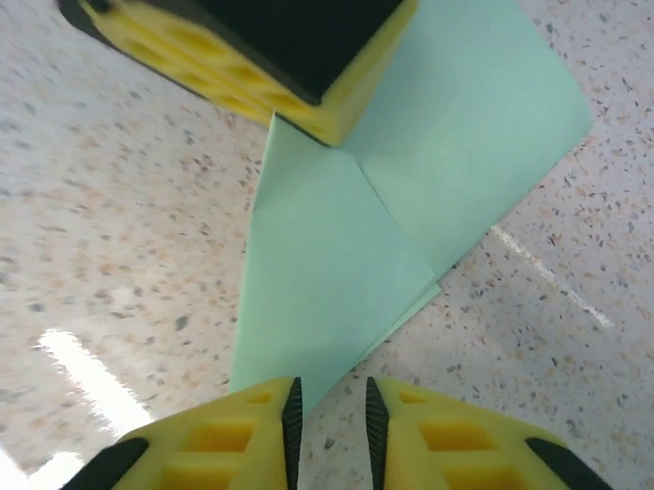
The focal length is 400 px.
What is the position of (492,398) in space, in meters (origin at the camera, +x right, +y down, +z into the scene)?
(0.055, 0.050, 0.134)

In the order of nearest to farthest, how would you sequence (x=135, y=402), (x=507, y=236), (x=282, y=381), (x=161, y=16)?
(x=161, y=16) < (x=282, y=381) < (x=135, y=402) < (x=507, y=236)

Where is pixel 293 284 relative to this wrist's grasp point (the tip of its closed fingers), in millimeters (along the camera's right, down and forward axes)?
(-13, -23, 43)

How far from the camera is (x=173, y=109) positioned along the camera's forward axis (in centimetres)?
15.3

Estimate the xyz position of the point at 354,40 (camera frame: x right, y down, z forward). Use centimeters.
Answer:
(0.5, -4.1, 7.8)

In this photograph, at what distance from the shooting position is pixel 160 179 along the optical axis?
146mm

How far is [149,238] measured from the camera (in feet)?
0.460

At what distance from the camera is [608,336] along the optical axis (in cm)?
14.1

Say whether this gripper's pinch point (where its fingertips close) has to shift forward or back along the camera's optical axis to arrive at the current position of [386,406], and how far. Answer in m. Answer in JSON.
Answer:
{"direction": "back", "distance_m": 0.019}

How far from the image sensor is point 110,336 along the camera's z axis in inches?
5.17

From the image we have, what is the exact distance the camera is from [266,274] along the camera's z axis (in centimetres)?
13.6

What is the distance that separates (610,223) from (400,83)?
98mm

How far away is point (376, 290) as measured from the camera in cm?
13.9

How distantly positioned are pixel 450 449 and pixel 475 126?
127 mm

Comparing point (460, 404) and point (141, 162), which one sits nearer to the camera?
point (460, 404)

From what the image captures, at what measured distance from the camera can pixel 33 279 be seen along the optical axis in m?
0.134

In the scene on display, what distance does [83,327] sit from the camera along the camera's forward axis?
0.432ft

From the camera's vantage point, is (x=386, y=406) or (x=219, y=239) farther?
(x=219, y=239)

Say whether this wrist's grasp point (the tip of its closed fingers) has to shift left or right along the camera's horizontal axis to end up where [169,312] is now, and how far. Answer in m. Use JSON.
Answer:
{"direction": "left", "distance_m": 0.055}

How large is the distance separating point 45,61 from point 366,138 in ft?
0.422

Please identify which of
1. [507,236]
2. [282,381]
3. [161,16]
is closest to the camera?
[161,16]

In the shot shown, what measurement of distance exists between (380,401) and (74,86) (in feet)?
0.528

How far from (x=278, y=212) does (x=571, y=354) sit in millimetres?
114

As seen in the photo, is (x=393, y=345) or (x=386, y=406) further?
(x=393, y=345)

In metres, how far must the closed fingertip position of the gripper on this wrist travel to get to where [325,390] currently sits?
0.039

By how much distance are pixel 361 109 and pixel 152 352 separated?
0.101 meters

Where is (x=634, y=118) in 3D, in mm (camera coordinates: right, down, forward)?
(127, -54, 164)
